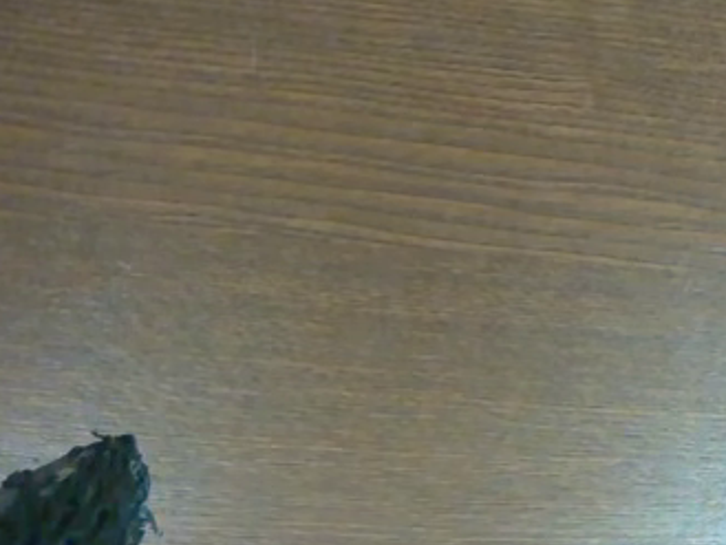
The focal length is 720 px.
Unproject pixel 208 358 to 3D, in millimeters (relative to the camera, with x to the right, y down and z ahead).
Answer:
(-52, 29, 264)

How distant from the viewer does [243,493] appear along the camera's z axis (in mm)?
270

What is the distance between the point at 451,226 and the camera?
247 millimetres

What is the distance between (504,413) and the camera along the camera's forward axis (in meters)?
0.255

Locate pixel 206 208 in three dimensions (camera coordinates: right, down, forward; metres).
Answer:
(-0.052, -0.022, 0.255)

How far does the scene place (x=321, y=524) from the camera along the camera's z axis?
0.883ft

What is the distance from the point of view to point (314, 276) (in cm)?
25.5

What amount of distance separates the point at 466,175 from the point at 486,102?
0.026 m

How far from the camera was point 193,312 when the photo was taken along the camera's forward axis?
26.1cm

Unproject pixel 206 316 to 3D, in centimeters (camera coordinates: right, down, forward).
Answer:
(-5.3, 1.5, 26.1)

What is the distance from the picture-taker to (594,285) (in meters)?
0.244

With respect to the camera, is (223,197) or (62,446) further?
(62,446)

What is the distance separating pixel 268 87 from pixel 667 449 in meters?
0.191

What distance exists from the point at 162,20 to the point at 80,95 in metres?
0.037

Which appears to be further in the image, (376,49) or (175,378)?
(175,378)

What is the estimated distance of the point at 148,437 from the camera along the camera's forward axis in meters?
0.271

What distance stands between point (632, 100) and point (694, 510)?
15.2cm

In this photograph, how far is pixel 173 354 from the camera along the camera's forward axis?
0.869ft

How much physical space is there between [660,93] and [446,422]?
0.452 ft

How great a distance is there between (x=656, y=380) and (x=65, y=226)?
212 mm

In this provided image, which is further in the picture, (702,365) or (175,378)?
(175,378)
